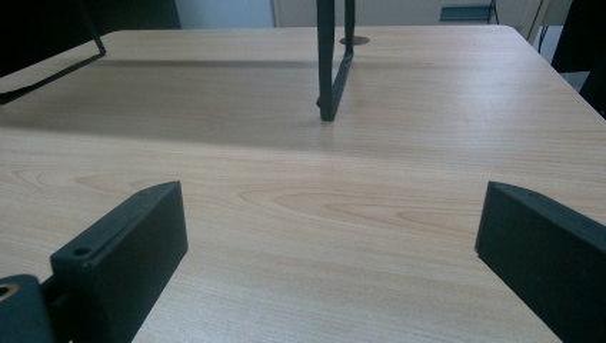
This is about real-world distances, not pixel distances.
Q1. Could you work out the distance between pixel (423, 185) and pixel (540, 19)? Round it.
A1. 164 centimetres.

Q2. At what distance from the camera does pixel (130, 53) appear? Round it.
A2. 58 centimetres.

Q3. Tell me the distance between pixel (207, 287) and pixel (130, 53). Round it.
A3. 56 centimetres.

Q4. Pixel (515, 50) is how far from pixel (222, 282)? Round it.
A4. 52 centimetres.

